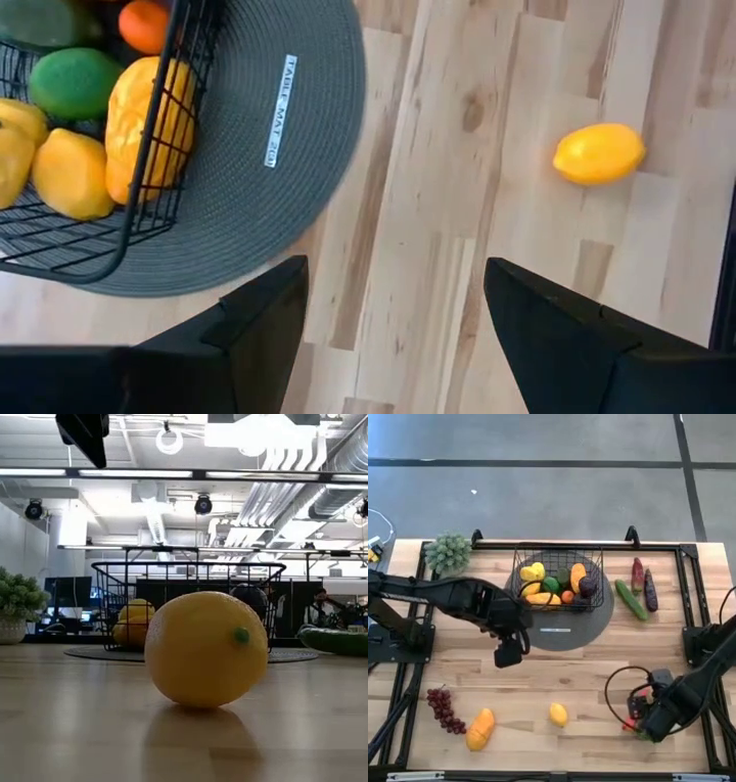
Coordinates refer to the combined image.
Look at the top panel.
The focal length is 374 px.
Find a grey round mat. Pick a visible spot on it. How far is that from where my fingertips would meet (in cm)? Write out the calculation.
Where the fingertips would meet: pixel (404, 275), depth ≈ 11.0 cm
Grey round mat: pixel (276, 149), depth ≈ 31.8 cm
Forward = object depth - fingertip depth = 31.8 - 11.0 = 20.8 cm
Right of the fingertips ≈ -9.0 cm
Down from the fingertips ≈ -7.0 cm
Distance = √(forward² + right² + down²) = √(20.8² + (-9.0)² + (-7.0)²) = 23.7 cm
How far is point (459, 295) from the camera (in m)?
0.33
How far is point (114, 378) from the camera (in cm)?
3.5
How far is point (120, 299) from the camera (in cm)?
31.2
